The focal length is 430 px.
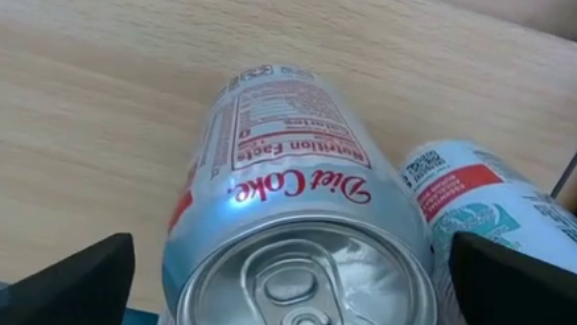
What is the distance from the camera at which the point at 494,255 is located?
0.092m

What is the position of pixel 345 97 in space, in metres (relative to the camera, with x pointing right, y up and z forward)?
(0.025, 0.029, 0.198)

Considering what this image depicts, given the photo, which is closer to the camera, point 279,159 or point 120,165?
point 279,159

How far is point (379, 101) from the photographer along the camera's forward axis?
20.2 centimetres

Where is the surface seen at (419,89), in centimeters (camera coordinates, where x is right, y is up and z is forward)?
(5.9, 3.3, 20.1)

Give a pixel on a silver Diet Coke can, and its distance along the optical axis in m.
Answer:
(301, 279), 0.088 m

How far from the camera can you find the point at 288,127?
0.109 meters

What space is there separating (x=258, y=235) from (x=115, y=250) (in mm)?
35

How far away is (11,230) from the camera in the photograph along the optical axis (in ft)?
0.691

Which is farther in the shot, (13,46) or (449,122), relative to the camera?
(449,122)

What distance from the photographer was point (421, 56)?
19.6 centimetres

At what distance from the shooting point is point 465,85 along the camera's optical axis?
0.664 feet

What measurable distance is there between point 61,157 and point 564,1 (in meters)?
0.269

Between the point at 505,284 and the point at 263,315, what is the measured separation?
0.049 metres

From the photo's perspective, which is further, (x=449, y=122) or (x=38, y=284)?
(x=449, y=122)

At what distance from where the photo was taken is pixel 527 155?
0.220m

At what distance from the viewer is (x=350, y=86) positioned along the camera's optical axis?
7.78 inches

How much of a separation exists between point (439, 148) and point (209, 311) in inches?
5.86
